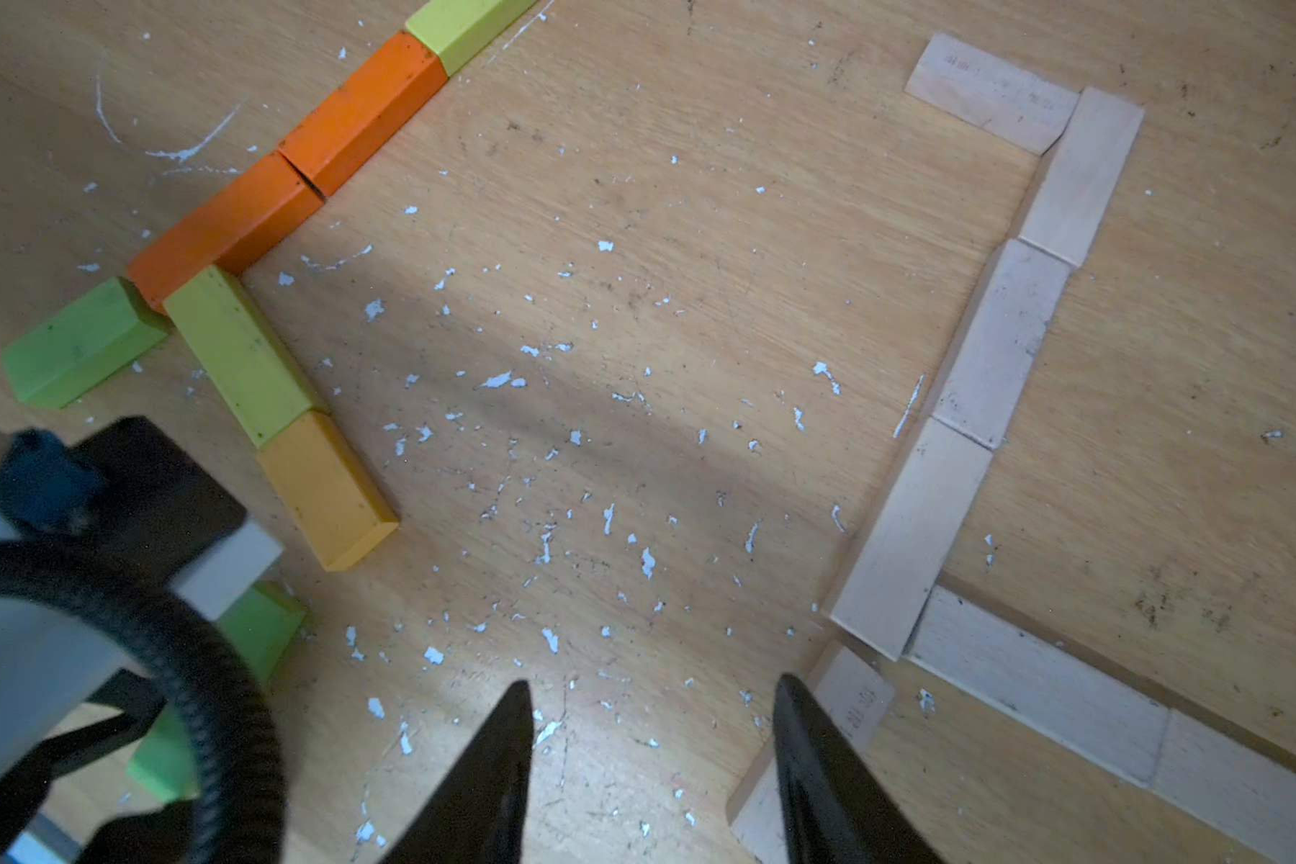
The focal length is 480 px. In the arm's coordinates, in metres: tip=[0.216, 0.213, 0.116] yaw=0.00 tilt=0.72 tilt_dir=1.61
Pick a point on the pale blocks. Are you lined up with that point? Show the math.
Pale blocks: pixel (998, 344)
Spot straight below the gripper: (651, 633)
Offset right in the image ~ 0.149 m
Offset up in the image ~ 0.112 m
Image right, in the arm's axes = (cos(yaw), sin(yaw)) = (cos(0.00), sin(0.00)) = (1.000, 0.000)
Image up, in the arm's axes = (-sin(yaw), cos(yaw)) = (0.000, 1.000)
Move = offset right * image right + offset up * image up = 0.149 * (1.000, 0.000) + 0.112 * (0.000, 1.000) = (0.149, 0.112) m
New position = tip + move = (0.216, 0.213) + (0.149, 0.112) = (0.365, 0.325) m
Length of the move = sqrt(0.149**2 + 0.112**2) = 0.186 m
Lined up (within 0.02 m)? 0.186 >= 0.02, so no
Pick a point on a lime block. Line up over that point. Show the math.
Lime block: pixel (240, 352)
Spot straight below the gripper: (651, 633)
Offset right in the image ~ -0.188 m
Offset up in the image ~ 0.112 m
Image right, in the arm's axes = (cos(yaw), sin(yaw)) = (cos(0.00), sin(0.00)) = (1.000, 0.000)
Image up, in the arm's axes = (-sin(yaw), cos(yaw)) = (0.000, 1.000)
Move = offset right * image right + offset up * image up = -0.188 * (1.000, 0.000) + 0.112 * (0.000, 1.000) = (-0.188, 0.112) m
New position = tip + move = (0.216, 0.213) + (-0.188, 0.112) = (0.028, 0.325) m
Length of the move = sqrt((-0.188)**2 + 0.112**2) = 0.219 m
Lined up before moving (within 0.02 m)? 0.219 >= 0.02, so no
